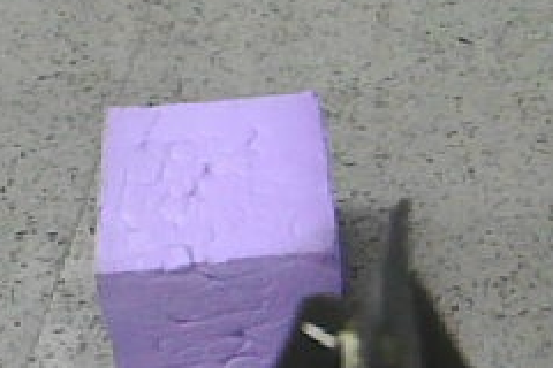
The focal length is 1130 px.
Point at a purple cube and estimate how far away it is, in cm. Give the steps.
Position in the image: (217, 233)
Edge pixels: (98, 268), (336, 242)
Apparent size = sqrt((336 - 98)^2 + (268 - 242)^2) = 239 px
True size ≈ 5.6 cm
Depth = focal length * true size / apparent size = 1130 * 5.6 / 239 = 26.5 cm
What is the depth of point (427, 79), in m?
0.41
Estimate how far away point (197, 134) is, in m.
0.30
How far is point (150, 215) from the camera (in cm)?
27.9
